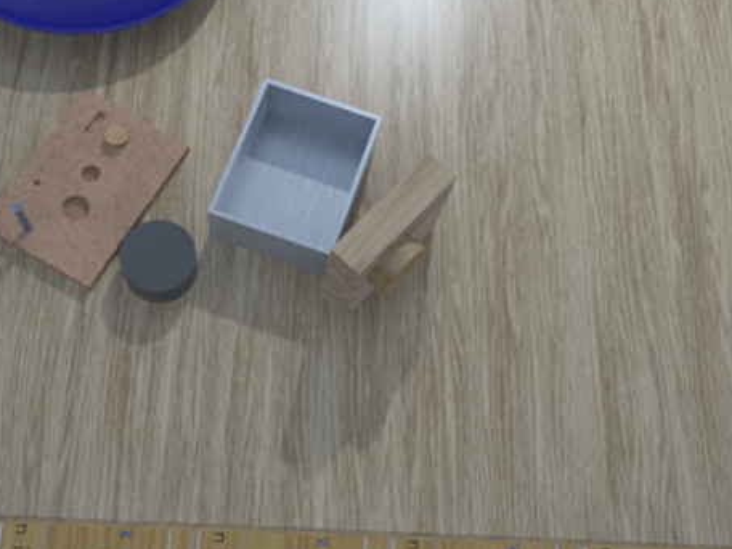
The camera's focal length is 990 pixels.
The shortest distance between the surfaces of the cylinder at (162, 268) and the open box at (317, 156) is 15 mm.
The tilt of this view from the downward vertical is 21°.
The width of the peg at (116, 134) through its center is 16 mm.
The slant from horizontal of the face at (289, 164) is 0°.
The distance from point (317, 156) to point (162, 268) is 145 mm.
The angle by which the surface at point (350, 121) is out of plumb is 0°.
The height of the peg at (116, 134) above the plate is 7 mm.
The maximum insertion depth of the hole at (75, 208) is 5 mm.
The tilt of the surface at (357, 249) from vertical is 90°.
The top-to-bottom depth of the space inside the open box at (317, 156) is 39 mm.
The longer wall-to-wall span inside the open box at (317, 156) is 105 mm.
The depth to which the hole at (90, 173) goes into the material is 5 mm.
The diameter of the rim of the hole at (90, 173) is 13 mm.
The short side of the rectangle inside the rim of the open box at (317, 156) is 81 mm.
